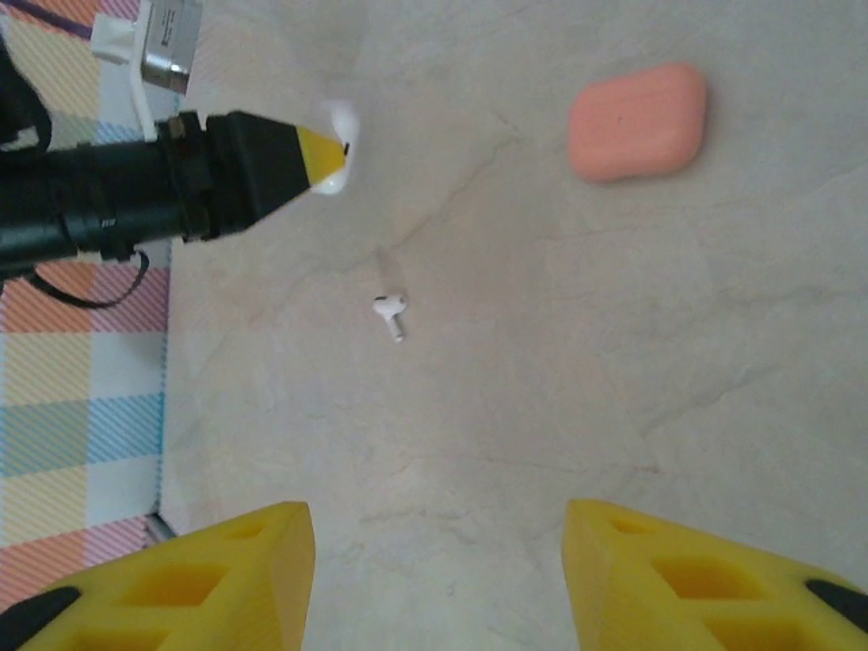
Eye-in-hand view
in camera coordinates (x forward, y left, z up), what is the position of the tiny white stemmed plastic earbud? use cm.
(36.0, 2.4, 0.8)
